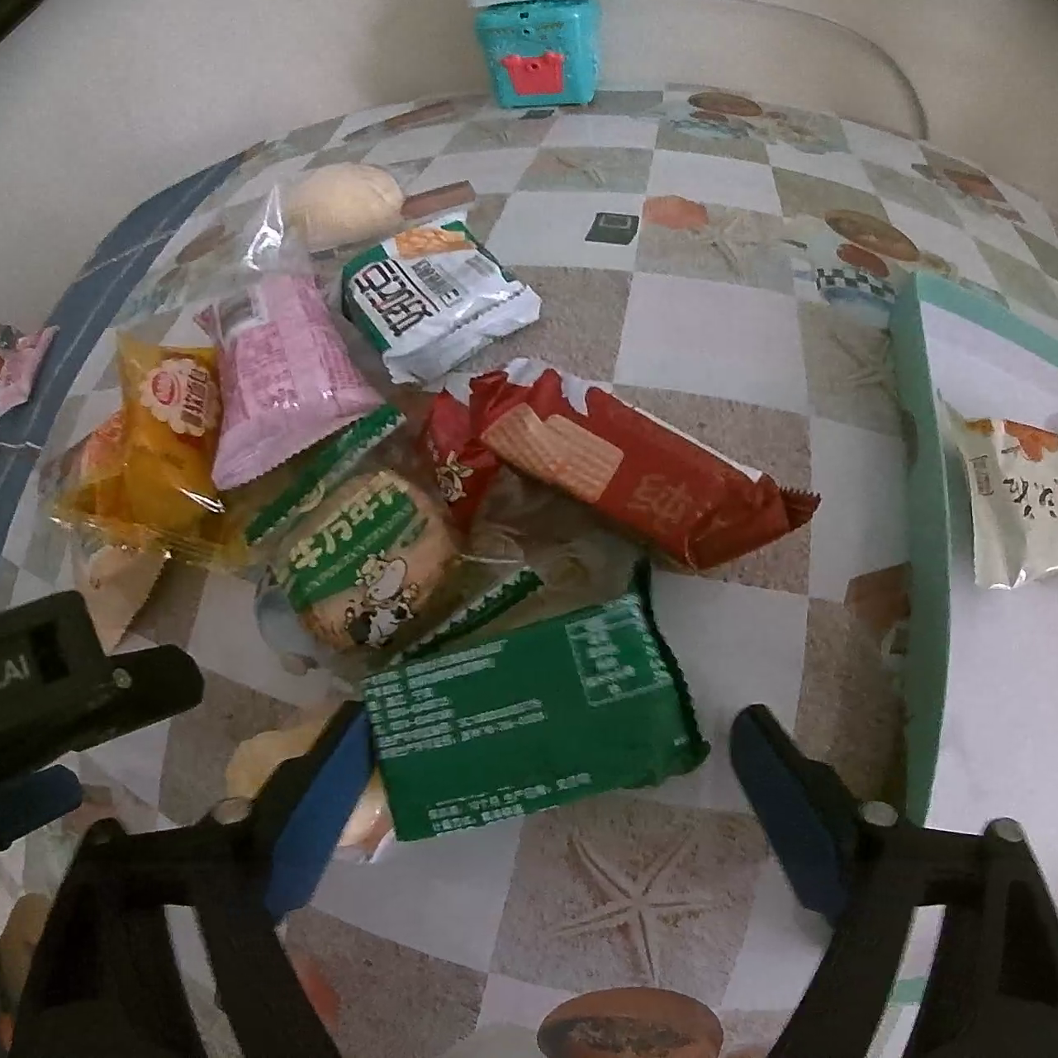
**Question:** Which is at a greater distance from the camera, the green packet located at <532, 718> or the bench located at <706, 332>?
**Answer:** The bench.

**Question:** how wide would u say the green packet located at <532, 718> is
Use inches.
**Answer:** About 1.5 in.

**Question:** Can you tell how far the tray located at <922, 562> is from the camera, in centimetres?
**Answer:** About 11.8 cm.

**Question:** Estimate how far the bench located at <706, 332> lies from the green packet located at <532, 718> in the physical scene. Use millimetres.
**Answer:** About 139 mm.

